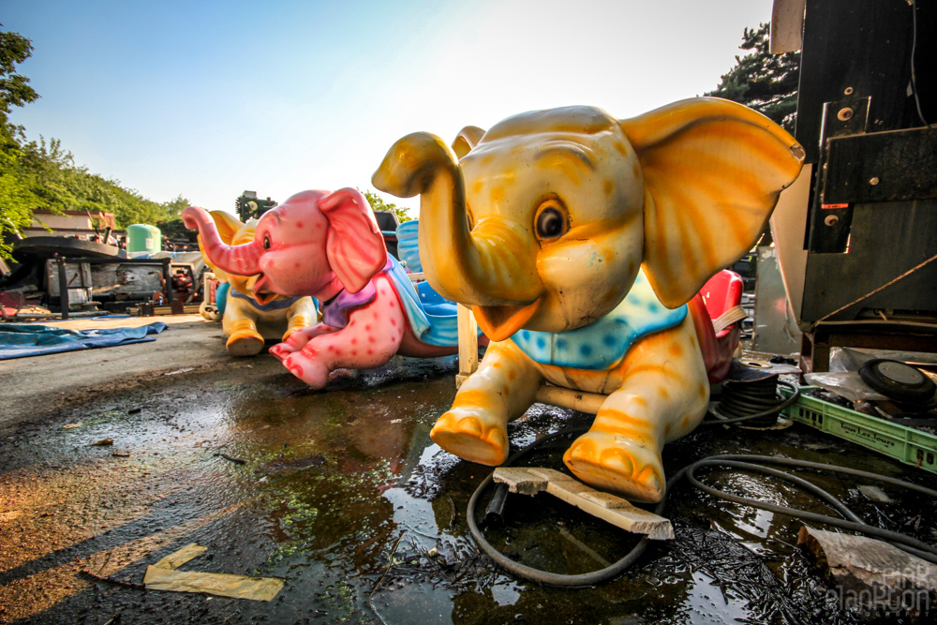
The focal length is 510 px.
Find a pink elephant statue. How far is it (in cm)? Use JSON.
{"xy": [336, 280], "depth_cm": 261.8}
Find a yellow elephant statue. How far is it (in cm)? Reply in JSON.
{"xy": [589, 262], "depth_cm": 119.4}
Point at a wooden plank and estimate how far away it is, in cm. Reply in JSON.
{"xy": [586, 498], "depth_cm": 118.6}
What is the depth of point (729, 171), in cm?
132.7
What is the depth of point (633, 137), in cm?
132.9
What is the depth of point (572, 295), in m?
1.221
